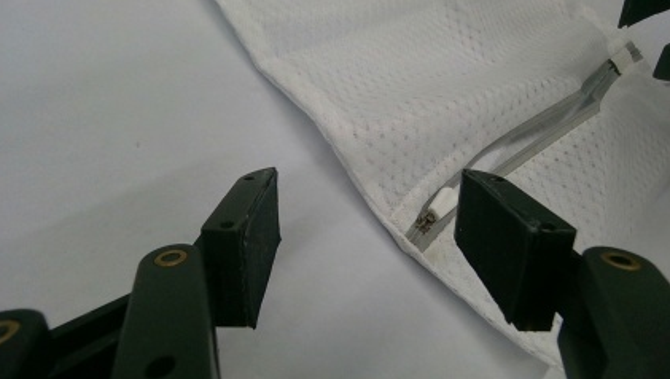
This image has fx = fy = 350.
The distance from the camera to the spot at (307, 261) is 5.5 inches.
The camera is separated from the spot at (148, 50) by 6.0 inches.
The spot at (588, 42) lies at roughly 10.5 inches from the camera.
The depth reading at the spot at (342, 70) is 7.1 inches.
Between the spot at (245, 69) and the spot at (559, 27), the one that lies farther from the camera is the spot at (559, 27).
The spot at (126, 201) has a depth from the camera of 5.0 inches.
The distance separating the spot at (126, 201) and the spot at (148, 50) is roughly 2.8 inches.
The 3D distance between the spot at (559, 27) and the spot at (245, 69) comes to 9.6 inches.
